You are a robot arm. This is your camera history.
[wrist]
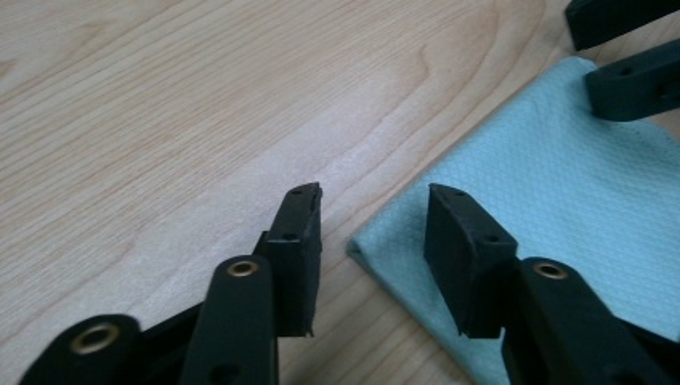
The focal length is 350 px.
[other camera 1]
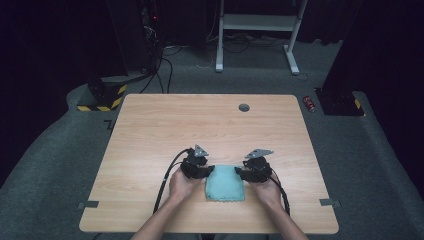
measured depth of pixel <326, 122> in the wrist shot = 13cm.
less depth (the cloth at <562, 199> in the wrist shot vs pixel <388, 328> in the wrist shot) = Pixel <388, 328> in the wrist shot.
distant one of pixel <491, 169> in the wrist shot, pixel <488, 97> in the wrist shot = Pixel <488, 97> in the wrist shot.
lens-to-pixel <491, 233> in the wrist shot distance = 7cm.
